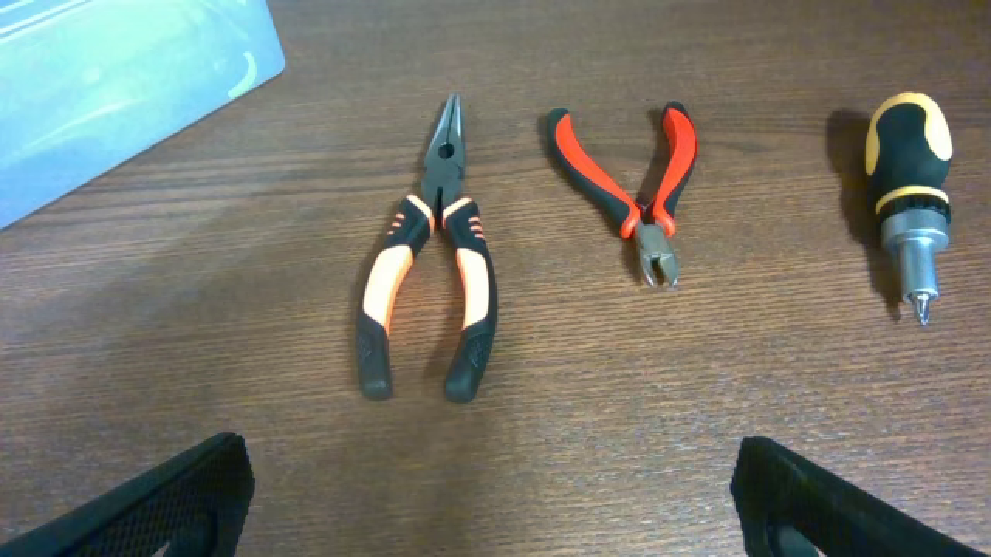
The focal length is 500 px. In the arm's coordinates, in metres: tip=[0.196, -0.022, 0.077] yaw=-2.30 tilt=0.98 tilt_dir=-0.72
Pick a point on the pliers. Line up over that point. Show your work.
Pliers: pixel (449, 209)
Where the gripper would land: (495, 515)
Offset right in the image ~ -0.019 m
Offset up in the image ~ 0.122 m
Image right, in the arm's axes = (cos(yaw), sin(yaw)) = (cos(-2.30), sin(-2.30)) = (-0.666, -0.746)
Image up, in the arm's axes = (-sin(yaw), cos(yaw)) = (0.746, -0.666)
Move = offset right * image right + offset up * image up = -0.019 * (-0.666, -0.746) + 0.122 * (0.746, -0.666) = (0.104, -0.067) m
Goal = tip + move = (0.196, -0.022) + (0.104, -0.067) = (0.300, -0.089) m
Distance to move = sqrt(0.104**2 + (-0.067)**2) = 0.124 m
Already lined up (within 0.02 m)? 0.124 >= 0.02, so no
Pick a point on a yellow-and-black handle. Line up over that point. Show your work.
Yellow-and-black handle: pixel (909, 146)
Where the gripper would land: (495, 515)
Offset right in the image ~ 0.185 m
Offset up in the image ~ 0.147 m
Image right, in the arm's axes = (cos(yaw), sin(yaw)) = (cos(-2.30), sin(-2.30)) = (-0.666, -0.746)
Image up, in the arm's axes = (-sin(yaw), cos(yaw)) = (0.746, -0.666)
Move = offset right * image right + offset up * image up = 0.185 * (-0.666, -0.746) + 0.147 * (0.746, -0.666) = (-0.014, -0.236) m
Goal = tip + move = (0.196, -0.022) + (-0.014, -0.236) = (0.182, -0.258) m
Distance to move = sqrt((-0.014)**2 + (-0.236)**2) = 0.236 m
Already lined up (within 0.02 m)? 0.236 >= 0.02, so no
